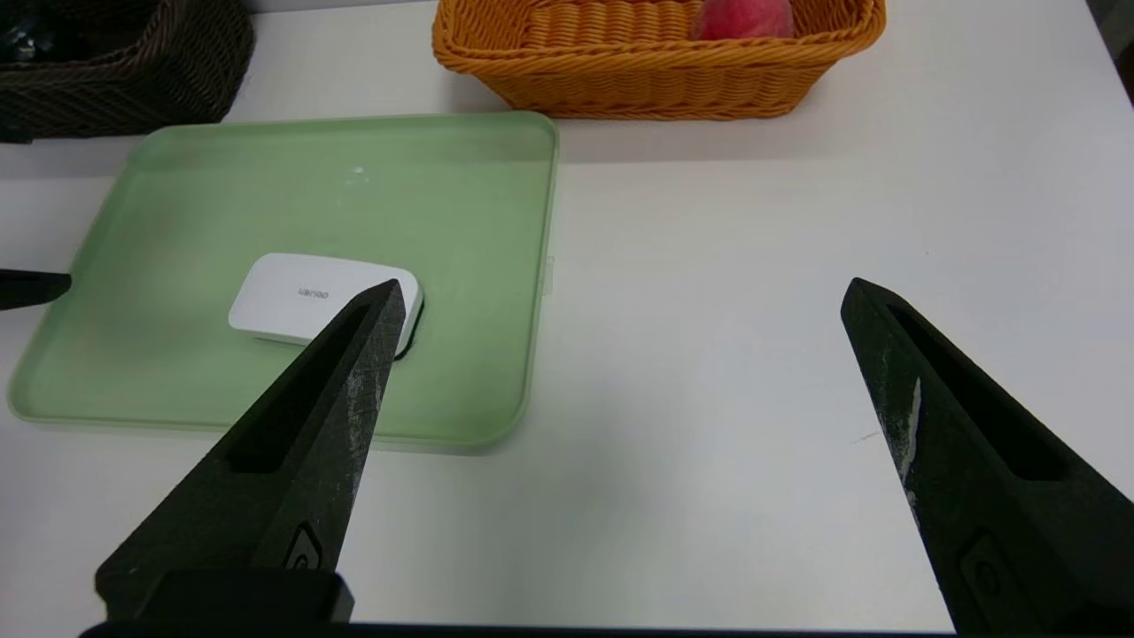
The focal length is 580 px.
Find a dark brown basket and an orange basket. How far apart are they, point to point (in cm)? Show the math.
Dark brown basket: pixel (115, 70), depth ≈ 41.0 cm
Orange basket: pixel (656, 61), depth ≈ 35.7 cm
Gap across the image ≈ 38.2 cm
Depth gap = 41.0 − 35.7 = 5.3 cm
Total distance = √(gap across the image² + depth gap²) = √(38.2² + 5.3²) = 38.6 cm
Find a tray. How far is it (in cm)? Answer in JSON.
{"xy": [497, 265], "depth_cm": 40.5}
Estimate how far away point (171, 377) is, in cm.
40.2
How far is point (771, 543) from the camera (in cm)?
30.7
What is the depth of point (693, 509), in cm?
32.0
